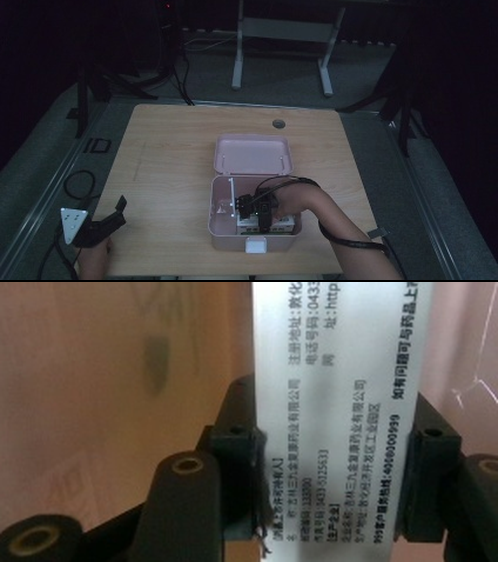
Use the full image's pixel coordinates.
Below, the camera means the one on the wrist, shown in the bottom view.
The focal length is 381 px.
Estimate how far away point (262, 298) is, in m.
0.06
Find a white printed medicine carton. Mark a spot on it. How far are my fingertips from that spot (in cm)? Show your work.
Where the fingertips would meet: pixel (310, 410), depth ≈ 11.2 cm
White printed medicine carton: pixel (334, 354), depth ≈ 6.7 cm
Forward = object depth − fingertip depth = 6.7 − 11.2 = -4.5 cm
Right of the fingertips ≈ 0.1 cm
Down from the fingertips ≈ -1.2 cm
Straight-line distance = √(forward² + right² + down²) = √((-4.5)² + 0.1² + (-1.2)²) = 4.7 cm
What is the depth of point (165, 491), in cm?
6.3
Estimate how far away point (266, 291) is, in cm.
6.3
